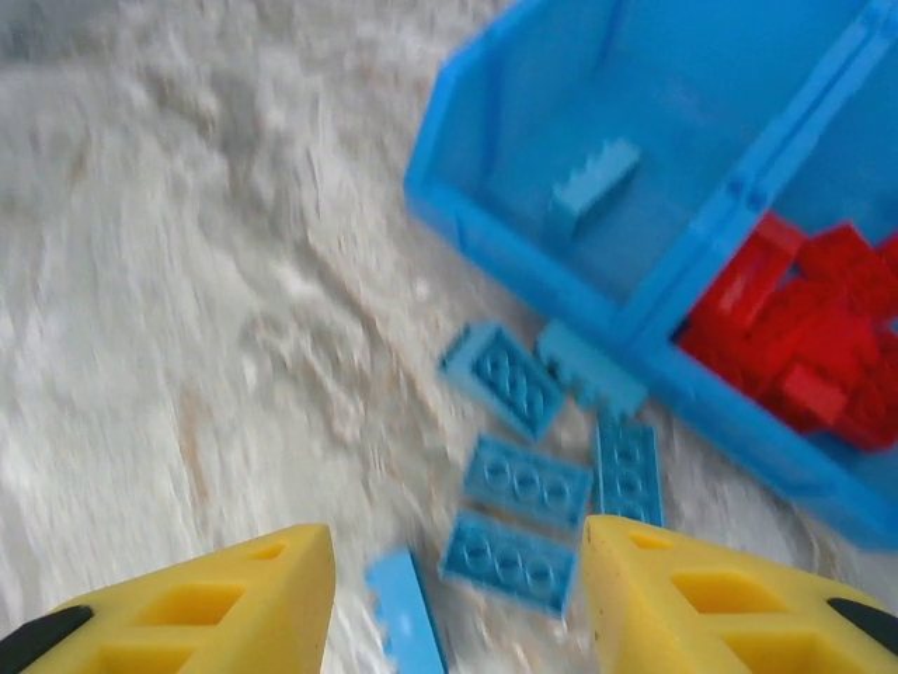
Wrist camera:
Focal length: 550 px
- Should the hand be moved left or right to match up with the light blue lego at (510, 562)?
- right
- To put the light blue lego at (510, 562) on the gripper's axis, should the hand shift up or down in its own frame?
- down
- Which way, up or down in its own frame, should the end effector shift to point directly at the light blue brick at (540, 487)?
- down
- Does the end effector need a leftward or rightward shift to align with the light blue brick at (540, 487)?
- right
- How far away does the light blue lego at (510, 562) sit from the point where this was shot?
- 27.0 centimeters
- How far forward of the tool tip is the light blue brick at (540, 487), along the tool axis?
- 15.4 centimeters
